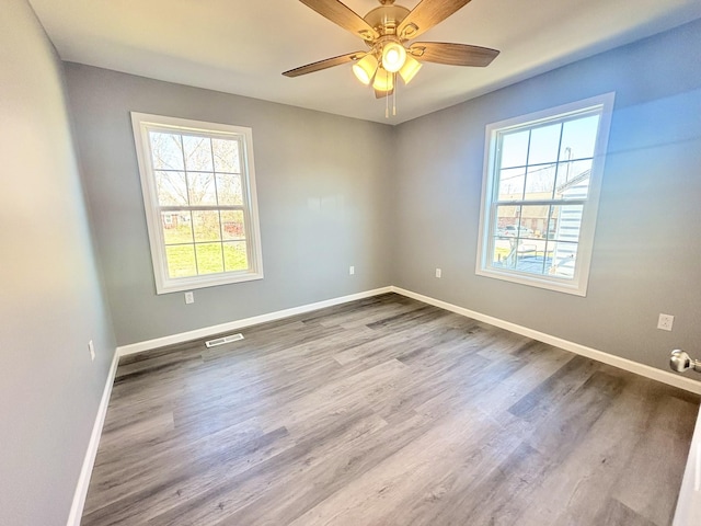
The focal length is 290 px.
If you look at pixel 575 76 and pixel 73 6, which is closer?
pixel 73 6

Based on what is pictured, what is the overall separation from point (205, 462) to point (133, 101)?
285 cm

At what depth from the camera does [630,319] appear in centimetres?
228

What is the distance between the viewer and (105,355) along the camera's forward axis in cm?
222

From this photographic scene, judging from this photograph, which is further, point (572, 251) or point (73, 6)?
point (572, 251)

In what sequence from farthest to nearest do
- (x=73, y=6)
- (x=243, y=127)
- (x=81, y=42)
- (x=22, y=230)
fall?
(x=243, y=127), (x=81, y=42), (x=73, y=6), (x=22, y=230)

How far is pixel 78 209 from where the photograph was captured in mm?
2053

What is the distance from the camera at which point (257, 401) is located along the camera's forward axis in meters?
2.02

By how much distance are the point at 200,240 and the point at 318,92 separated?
75.8 inches

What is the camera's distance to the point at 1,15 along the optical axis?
4.06 ft

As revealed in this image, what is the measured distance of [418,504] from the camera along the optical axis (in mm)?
1310

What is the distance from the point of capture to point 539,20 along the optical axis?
1817mm

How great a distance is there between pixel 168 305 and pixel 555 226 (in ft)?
12.5

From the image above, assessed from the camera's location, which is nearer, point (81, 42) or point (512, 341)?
point (81, 42)

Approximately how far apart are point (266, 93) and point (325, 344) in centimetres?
259

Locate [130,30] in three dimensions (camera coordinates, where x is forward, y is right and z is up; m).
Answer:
(1.86, -1.43, 1.52)

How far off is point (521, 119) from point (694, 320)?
2082 millimetres

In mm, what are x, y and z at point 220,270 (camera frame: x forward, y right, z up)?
(3127, -1420, -78)

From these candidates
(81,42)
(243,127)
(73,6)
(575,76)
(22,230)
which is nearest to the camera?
(22,230)

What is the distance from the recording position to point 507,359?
2.51 metres

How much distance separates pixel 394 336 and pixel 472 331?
856mm

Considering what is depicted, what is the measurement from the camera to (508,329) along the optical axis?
309cm

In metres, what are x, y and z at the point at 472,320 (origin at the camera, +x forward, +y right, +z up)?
(3.37, 1.44, -0.68)
